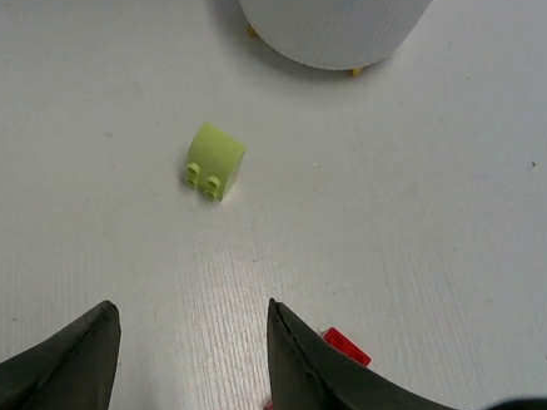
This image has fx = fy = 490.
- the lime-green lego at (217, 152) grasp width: 35 millimetres.
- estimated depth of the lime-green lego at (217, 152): 310 millimetres.
